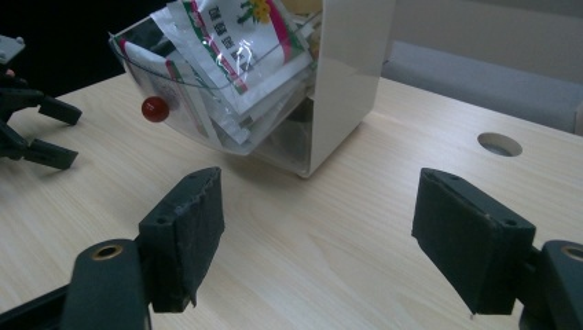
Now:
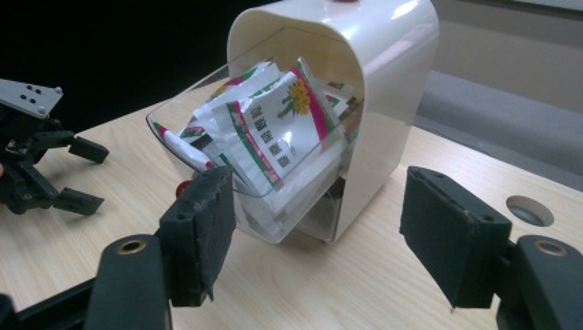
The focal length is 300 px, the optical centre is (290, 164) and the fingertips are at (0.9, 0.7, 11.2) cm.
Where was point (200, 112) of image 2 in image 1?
[158, 15]
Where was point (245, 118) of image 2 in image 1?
[203, 19]
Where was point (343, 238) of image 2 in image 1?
[318, 174]
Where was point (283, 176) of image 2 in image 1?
[247, 81]
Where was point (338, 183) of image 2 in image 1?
[307, 105]
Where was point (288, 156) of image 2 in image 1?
[250, 62]
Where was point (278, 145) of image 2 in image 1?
[240, 51]
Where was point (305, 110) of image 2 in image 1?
[265, 19]
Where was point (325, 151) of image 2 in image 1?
[288, 62]
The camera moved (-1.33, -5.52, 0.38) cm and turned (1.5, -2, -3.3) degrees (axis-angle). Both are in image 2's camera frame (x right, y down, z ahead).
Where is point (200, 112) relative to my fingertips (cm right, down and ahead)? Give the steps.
In image 1: (158, 15)
Lens distortion: small
Without the rotation = (158, 15) rotated by (-1.5, 2, 3.3) degrees = (180, 20)
Disparity in y = 20 - 112 = -92 px
Pixels from centre = 20 - 164 = -144 px
Depth = (focal length * move down - pixels from centre * move ahead) / disparity = (300 * (-5.52) - (-144) * 0.38) / (-92) = (-1656 - (-54.72)) / (-92) = -1601.28 / (-92) = 17.4 cm
Right of the camera = (x - centre x) * depth / focal length = (200 - 290) * 17.4 / 300 = -5.2 cm
Down from the camera = (y - centre y) * depth / focal length = (112 - 164) * 17.4 / 300 = -3.0 cm
Offset = (right, down, depth) - fingertips = (-5.2, -3.0, 17.4) - (0.9, 0.7, 11.2) = (-6.1, -3.7, 6.2) cm
If I closed now, would that point be between the fingertips? no
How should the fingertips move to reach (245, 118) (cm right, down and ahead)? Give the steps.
In image 1: (203, 19)
Lens distortion: small
Without the rotation = (203, 19) rotated by (-1.5, 2, 3.3) degrees = (223, 25)
Disparity in y = 25 - 118 = -93 px
Pixels from centre = 25 - 164 = -139 px
Depth = (focal length * move down - pixels from centre * move ahead) / disparity = (300 * (-5.52) - (-139) * 0.38) / (-93) = (-1656 - (-52.82)) / (-93) = -1603.18 / (-93) = 17.2 cm
Right of the camera = (x - centre x) * depth / focal length = (245 - 290) * 17.2 / 300 = -2.6 cm
Down from the camera = (y - centre y) * depth / focal length = (118 - 164) * 17.2 / 300 = -2.6 cm
Offset = (right, down, depth) - fingertips = (-2.6, -2.6, 17.2) - (0.9, 0.7, 11.2) = (-3.5, -3.3, 6.0) cm
If I closed now, would that point be between the fingertips? no
